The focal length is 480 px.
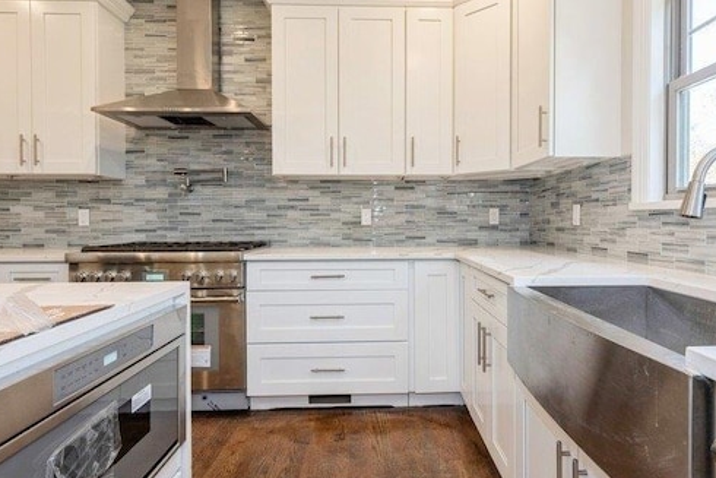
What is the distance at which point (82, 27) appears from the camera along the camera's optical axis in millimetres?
2937

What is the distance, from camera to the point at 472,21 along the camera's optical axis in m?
2.76

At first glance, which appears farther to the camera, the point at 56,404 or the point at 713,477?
the point at 56,404

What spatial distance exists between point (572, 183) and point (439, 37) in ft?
3.87

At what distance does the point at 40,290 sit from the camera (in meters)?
1.26

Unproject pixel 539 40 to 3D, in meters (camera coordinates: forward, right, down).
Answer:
(2.17, 0.83, -0.91)

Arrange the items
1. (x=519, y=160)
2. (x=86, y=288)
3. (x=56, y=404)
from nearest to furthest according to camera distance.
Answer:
1. (x=56, y=404)
2. (x=86, y=288)
3. (x=519, y=160)

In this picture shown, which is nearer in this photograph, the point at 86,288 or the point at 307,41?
the point at 86,288

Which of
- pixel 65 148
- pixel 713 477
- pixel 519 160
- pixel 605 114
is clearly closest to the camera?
pixel 713 477

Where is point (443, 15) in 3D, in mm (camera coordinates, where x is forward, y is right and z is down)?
(2883, 519, -1351)

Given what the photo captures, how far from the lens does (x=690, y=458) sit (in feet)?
2.17

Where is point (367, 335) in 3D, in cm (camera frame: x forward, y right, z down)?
(271, 6, 54)

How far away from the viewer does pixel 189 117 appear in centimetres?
295

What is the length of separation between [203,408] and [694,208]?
254 centimetres

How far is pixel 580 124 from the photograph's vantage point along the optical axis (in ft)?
6.75

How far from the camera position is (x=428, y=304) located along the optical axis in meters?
2.71

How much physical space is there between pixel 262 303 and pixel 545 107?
68.8 inches

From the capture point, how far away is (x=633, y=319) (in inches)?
62.6

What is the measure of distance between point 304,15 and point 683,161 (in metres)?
2.17

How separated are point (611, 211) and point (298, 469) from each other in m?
1.81

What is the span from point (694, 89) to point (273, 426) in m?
2.41

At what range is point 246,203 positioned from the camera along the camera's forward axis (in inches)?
130

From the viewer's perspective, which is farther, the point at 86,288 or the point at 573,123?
the point at 573,123
